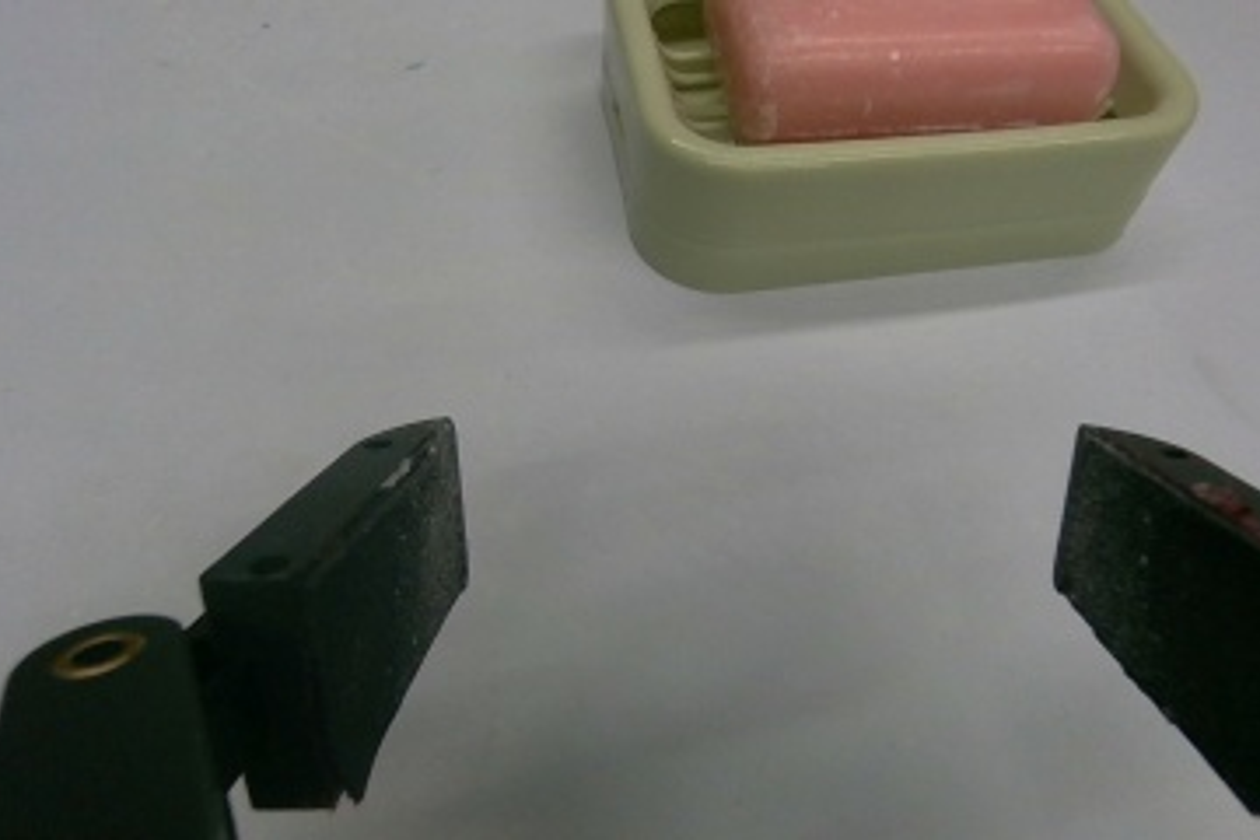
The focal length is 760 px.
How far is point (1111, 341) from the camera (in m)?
0.168
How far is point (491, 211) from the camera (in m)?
0.175
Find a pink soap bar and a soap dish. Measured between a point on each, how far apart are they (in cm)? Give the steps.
Pink soap bar: pixel (841, 68), depth ≈ 14.4 cm
Soap dish: pixel (792, 215), depth ≈ 15.2 cm
Offset in the image plane ≈ 2.7 cm
Depth offset = 15.2 - 14.4 = 0.8 cm
Straight-line distance = sqrt(offset in the image plane^2 + depth offset^2) = sqrt(2.7^2 + 0.8^2) = 2.8 cm
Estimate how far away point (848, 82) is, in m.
0.144
